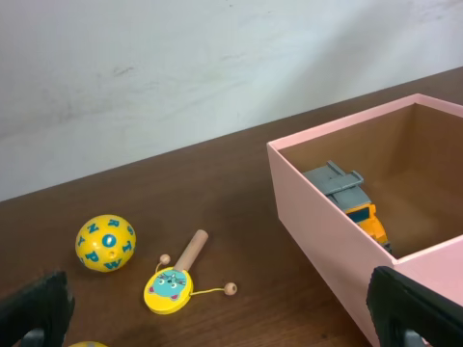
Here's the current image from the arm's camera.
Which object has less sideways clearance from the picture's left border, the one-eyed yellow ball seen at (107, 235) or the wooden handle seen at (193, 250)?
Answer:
the one-eyed yellow ball
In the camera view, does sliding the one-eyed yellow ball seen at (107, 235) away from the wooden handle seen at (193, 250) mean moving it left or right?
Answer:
left
